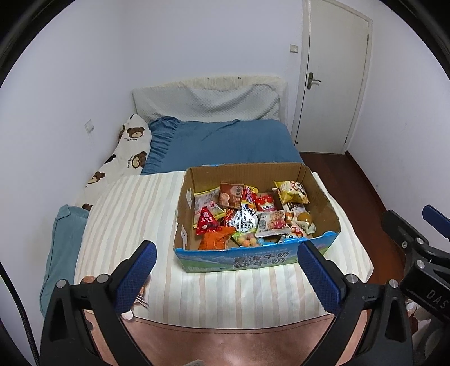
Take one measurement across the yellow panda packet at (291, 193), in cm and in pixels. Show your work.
True size ≈ 5.8 cm
Opposite edges: (291, 180), (291, 202)
Size in pixels = 202 - 180 = 22 px
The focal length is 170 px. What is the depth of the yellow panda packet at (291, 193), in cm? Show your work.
Distance from the camera = focal length * true size / size in pixels = 170 * 5.8 / 22 = 44.8 cm
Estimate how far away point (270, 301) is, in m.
0.303
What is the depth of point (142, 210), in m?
0.476
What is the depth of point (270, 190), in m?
0.519
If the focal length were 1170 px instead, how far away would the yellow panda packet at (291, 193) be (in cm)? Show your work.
Distance from the camera = focal length * true size / size in pixels = 1170 * 5.8 / 22 = 308.5 cm
